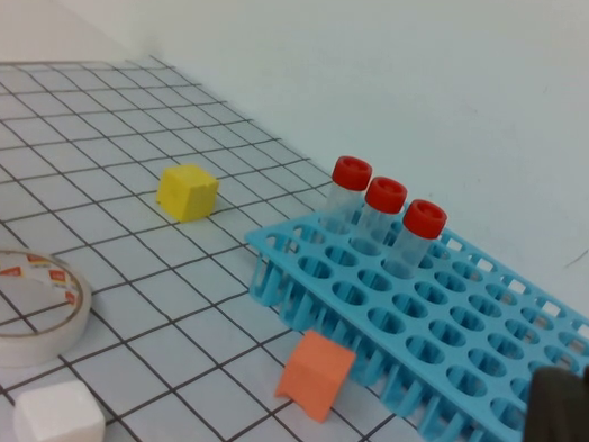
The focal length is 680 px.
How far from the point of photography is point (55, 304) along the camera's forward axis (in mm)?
432

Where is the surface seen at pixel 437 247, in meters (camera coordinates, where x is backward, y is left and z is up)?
(-0.578, -0.122, -0.023)

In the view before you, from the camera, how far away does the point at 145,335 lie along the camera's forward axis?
1.434ft

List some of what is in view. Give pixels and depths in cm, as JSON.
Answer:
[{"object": "blue rack", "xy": [512, 336], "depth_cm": 48.2}]

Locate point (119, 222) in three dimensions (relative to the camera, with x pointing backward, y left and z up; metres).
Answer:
(-0.535, 0.137, -0.001)

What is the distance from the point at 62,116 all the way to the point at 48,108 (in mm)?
17

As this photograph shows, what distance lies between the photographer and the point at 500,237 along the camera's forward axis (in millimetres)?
655

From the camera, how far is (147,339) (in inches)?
17.11

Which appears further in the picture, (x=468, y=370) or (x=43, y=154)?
(x=43, y=154)

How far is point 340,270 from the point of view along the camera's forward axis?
1.597ft

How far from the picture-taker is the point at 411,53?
0.667 m

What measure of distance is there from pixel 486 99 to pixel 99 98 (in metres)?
0.391

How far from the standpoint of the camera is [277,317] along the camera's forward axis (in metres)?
0.496

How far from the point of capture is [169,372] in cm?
41.6

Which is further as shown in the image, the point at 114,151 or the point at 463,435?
the point at 114,151

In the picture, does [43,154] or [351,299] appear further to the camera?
[43,154]

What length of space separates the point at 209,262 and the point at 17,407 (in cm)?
21.1

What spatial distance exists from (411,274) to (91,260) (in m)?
0.232
